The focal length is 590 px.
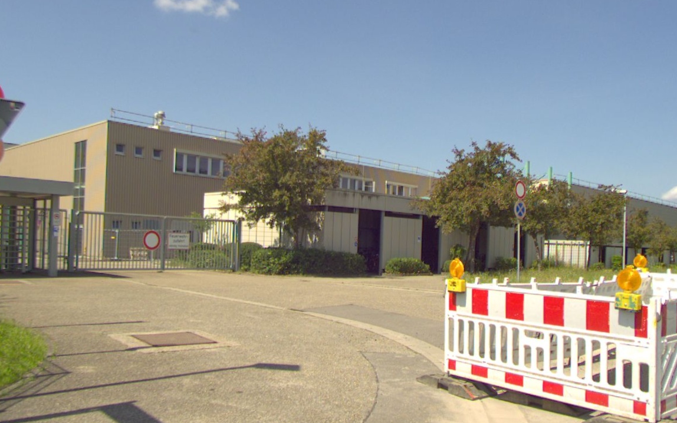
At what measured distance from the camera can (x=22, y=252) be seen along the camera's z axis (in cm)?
1799

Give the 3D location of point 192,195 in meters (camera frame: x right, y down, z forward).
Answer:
(-10.79, -1.14, 43.07)

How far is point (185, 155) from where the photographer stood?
42.8m

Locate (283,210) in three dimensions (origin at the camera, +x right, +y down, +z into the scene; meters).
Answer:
(-2.22, -0.01, 23.71)

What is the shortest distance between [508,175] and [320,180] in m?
8.02

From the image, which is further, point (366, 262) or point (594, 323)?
point (366, 262)

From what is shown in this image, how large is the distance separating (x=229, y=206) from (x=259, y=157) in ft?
8.85

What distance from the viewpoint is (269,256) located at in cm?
2341

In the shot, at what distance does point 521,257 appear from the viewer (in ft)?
118

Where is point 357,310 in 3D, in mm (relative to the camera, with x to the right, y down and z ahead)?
(386, 1935, 11865)

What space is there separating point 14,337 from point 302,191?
16.5 m

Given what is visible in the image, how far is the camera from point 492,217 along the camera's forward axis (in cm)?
2534

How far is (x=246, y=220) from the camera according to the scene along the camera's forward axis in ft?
95.1

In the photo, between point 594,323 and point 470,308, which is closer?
point 594,323

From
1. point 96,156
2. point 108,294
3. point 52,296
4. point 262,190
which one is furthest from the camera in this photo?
point 96,156

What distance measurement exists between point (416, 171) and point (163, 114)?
28.4 m

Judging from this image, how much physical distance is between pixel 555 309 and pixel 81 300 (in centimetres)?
928

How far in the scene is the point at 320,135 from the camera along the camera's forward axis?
23.1 meters

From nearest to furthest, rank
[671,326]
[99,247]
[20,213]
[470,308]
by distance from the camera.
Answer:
[671,326], [470,308], [20,213], [99,247]

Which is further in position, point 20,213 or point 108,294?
point 20,213

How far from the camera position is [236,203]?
24.6 metres

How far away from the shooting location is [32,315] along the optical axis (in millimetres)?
9047

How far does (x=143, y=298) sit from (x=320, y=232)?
13478 mm
